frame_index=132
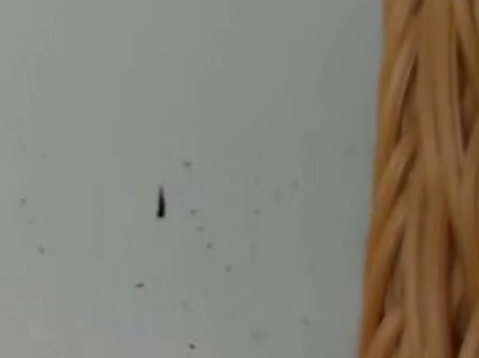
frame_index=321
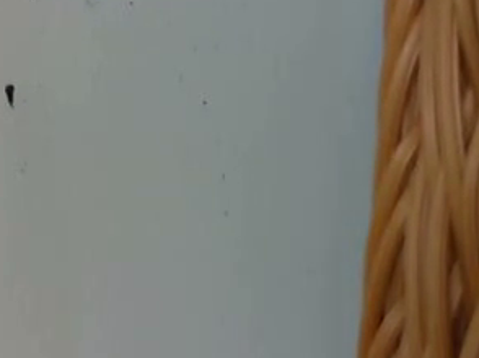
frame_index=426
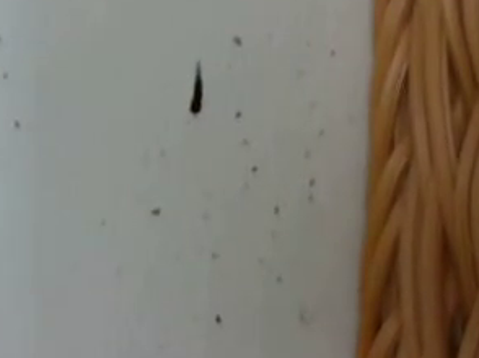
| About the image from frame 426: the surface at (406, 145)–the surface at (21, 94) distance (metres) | 0.047 |
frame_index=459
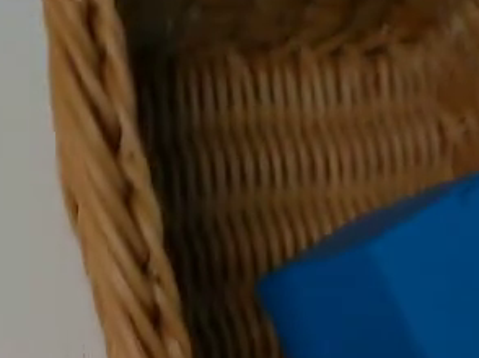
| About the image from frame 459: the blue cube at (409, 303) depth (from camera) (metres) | 0.239 |
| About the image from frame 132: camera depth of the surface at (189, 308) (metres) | 0.194 |
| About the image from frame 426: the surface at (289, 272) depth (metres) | 0.132 |
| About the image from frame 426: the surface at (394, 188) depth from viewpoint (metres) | 0.126 |
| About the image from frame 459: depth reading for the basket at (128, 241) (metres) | 0.194 |
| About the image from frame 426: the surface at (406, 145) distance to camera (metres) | 0.125 |
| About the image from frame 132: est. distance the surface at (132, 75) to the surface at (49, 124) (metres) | 0.019 |
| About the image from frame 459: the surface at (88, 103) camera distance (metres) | 0.198 |
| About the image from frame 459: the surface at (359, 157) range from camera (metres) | 0.316 |
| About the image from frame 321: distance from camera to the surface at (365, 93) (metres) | 0.309 |
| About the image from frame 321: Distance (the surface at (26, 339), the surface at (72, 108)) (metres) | 0.059 |
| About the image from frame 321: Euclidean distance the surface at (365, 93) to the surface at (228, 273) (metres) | 0.075 |
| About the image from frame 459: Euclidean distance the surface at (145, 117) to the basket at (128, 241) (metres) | 0.087 |
